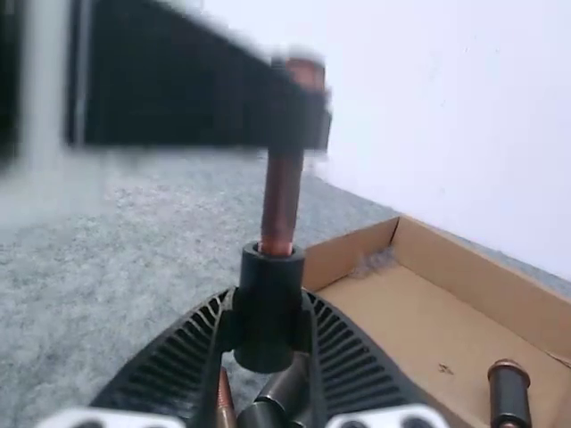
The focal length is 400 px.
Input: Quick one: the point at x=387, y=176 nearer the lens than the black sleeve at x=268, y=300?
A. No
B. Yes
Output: A.
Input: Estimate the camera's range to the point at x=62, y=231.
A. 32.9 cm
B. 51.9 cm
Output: A.
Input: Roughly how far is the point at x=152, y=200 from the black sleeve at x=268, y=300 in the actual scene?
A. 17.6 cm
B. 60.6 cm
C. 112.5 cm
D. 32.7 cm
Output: D.
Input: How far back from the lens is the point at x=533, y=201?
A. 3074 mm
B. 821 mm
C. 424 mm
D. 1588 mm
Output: C.
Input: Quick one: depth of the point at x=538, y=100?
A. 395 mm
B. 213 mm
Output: A.
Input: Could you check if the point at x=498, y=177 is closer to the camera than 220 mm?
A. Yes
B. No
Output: B.
